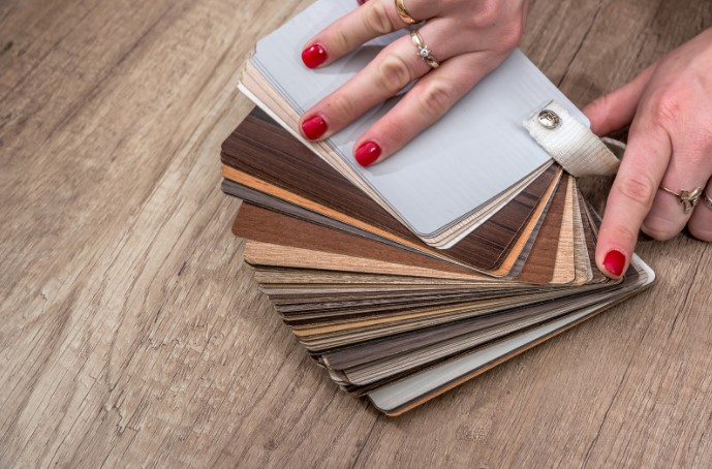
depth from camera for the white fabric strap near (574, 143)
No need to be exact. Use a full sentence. The estimated depth of the white fabric strap near (574, 143) from the camera is 45 centimetres.
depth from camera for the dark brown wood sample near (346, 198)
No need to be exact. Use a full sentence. The estimated depth of the dark brown wood sample near (346, 198) from the camera is 44 centimetres.
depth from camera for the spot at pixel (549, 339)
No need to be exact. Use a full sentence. The estimated depth of the spot at pixel (549, 339) from the camera is 45 centimetres.
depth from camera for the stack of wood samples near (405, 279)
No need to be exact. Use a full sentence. The estimated depth of the stack of wood samples near (405, 279) from the camera is 43 centimetres.
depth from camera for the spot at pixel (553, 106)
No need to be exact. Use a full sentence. The estimated depth of the spot at pixel (553, 106) from the camera is 46 centimetres.
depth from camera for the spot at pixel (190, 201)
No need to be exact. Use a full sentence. The estimated depth of the spot at pixel (190, 201) from the camera is 49 centimetres.
